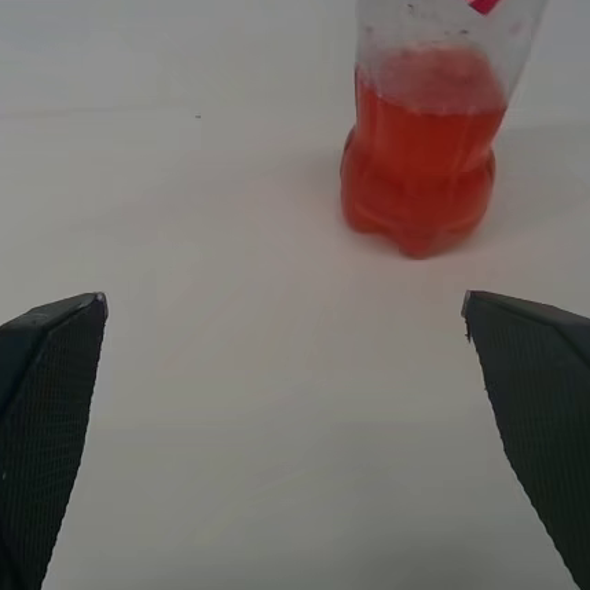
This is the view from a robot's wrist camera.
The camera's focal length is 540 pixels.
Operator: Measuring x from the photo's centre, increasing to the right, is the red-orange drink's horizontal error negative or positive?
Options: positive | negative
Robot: positive
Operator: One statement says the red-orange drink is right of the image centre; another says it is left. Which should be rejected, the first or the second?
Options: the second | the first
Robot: the second
